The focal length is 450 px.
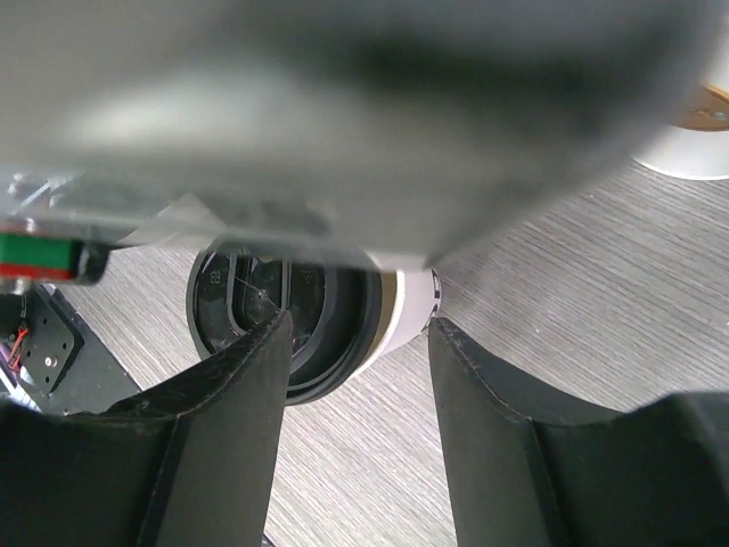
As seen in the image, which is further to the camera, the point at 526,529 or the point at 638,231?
the point at 638,231

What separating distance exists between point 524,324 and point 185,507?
0.749 ft

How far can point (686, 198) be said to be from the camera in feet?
0.762

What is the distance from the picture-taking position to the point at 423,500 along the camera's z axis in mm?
277

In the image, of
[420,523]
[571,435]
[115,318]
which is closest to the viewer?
[571,435]

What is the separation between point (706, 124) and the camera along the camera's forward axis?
170 millimetres

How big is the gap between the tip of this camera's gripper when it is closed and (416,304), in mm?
70

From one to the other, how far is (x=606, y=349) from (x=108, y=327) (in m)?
0.407

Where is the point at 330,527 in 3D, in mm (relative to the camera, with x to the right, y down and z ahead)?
(-24, 173, 301)

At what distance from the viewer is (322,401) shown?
1.023ft

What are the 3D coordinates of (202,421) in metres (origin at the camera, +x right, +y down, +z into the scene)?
(-0.025, 0.023, 0.069)

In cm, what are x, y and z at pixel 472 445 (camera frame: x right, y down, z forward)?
(2.1, 3.5, 8.9)

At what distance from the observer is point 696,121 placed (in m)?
0.171

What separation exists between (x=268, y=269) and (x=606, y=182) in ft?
0.637

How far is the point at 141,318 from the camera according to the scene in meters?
0.393

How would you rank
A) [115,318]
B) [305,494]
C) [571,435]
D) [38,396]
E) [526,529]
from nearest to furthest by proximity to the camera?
1. [571,435]
2. [526,529]
3. [305,494]
4. [115,318]
5. [38,396]

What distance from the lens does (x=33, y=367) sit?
440mm

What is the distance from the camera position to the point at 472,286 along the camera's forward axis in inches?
10.83

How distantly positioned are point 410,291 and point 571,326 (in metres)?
0.112

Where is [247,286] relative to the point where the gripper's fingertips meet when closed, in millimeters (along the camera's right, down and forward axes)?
(-46, -12, 33)

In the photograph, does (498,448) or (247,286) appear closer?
(498,448)

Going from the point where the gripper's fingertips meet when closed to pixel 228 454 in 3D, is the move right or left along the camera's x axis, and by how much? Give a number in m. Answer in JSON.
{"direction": "left", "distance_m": 0.023}

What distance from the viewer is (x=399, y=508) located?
0.283 metres

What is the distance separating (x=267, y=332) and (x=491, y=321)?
17.9 cm

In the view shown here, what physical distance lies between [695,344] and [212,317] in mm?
237

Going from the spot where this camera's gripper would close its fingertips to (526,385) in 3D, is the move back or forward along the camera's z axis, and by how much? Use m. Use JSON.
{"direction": "back", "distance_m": 0.063}
